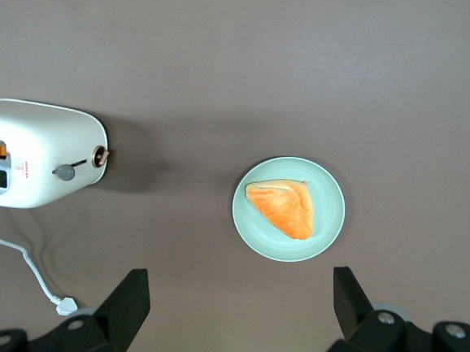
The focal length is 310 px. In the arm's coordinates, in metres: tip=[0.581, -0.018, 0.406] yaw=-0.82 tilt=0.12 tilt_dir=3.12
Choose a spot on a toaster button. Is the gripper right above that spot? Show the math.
Toaster button: pixel (65, 173)
Spot straight below the gripper: (278, 138)
Gap right in the image ≈ -0.298 m
Gap up in the image ≈ -0.026 m
Image right, in the arm's axes = (cos(yaw), sin(yaw)) = (cos(-0.82), sin(-0.82)) = (0.682, -0.731)
Image up, in the arm's axes = (-sin(yaw), cos(yaw)) = (0.731, 0.682)
Move = gap right × image right + gap up × image up = -0.298 × (0.682, -0.731) + (-0.026) × (0.731, 0.682) = (-0.222, 0.200) m
New position = tip + move = (0.581, -0.018) + (-0.222, 0.200) = (0.359, 0.182) m
Distance to move = √((-0.222)² + 0.200²) = 0.299 m
Lined up (within 0.02 m)? 0.299 ≥ 0.02, so no
